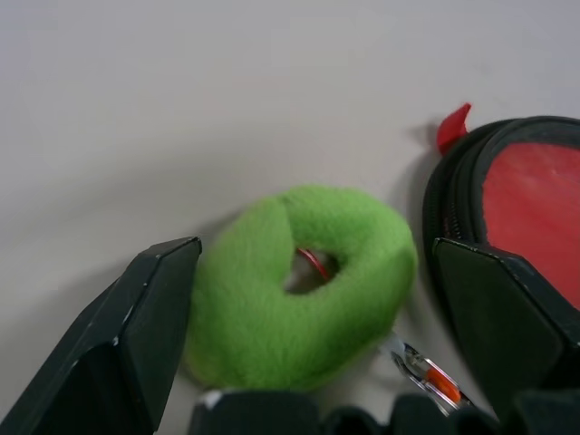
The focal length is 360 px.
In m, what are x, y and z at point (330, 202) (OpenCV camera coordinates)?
(0.012, -0.005, 0.104)

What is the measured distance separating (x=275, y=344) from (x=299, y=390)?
0.046 feet

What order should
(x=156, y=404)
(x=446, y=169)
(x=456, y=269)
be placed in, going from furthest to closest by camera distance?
(x=446, y=169) → (x=456, y=269) → (x=156, y=404)

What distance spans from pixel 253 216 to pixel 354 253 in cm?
3.1

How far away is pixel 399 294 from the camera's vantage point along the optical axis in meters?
0.10

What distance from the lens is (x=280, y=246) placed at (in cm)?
9.8

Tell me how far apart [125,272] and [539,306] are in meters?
0.08

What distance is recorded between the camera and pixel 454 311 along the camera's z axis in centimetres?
8.9

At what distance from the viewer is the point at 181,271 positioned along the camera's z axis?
0.09m

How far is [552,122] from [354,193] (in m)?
0.11

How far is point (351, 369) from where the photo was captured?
0.11 metres

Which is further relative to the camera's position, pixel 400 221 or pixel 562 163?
pixel 562 163

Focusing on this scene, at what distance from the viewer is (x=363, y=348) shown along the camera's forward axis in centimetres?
9.7

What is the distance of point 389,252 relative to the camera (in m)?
0.10

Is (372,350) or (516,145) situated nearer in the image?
(372,350)

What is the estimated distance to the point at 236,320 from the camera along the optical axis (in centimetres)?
8.9

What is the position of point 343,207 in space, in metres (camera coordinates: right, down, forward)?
(0.016, -0.003, 0.105)

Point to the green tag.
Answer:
(304, 285)
